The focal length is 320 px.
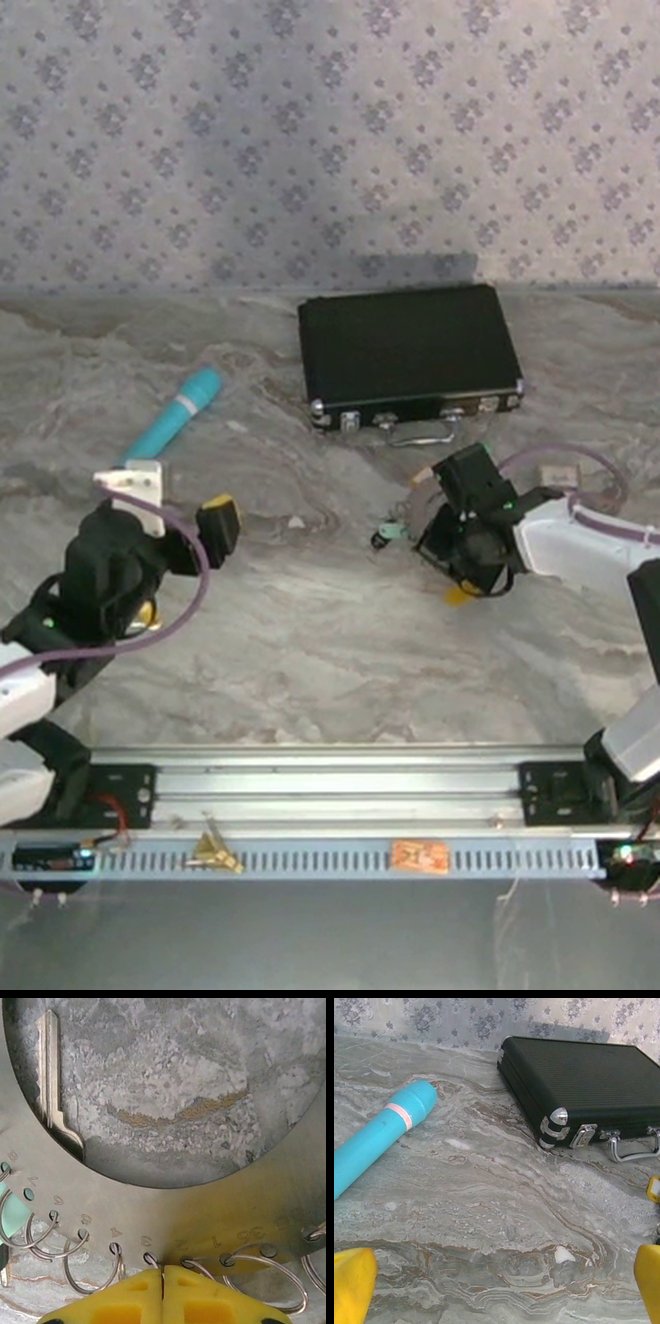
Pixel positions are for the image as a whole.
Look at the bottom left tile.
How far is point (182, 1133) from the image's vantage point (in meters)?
0.087

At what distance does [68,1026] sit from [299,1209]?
0.261 feet

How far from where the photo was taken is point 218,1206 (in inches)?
3.34

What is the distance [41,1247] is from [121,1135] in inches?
2.29

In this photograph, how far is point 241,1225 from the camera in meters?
0.084

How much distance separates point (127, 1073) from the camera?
0.290 ft

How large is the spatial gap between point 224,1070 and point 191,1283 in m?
0.054

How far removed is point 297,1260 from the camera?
86 mm

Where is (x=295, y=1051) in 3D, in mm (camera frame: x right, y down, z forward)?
(30, -25, 72)

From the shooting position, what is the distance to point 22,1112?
0.098 m

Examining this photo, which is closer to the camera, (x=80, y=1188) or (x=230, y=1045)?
(x=230, y=1045)

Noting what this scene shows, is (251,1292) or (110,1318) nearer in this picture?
(110,1318)

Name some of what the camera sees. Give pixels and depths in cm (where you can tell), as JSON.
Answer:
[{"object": "silver key", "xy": [53, 1081], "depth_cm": 9.7}, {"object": "keyring", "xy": [166, 1213]}]

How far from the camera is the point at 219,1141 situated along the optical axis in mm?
84

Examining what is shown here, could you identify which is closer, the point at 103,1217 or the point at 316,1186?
the point at 316,1186

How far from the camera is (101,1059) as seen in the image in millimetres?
90

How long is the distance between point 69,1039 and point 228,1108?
0.049m

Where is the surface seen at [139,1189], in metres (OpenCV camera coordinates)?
(-0.007, 0.008, 0.091)
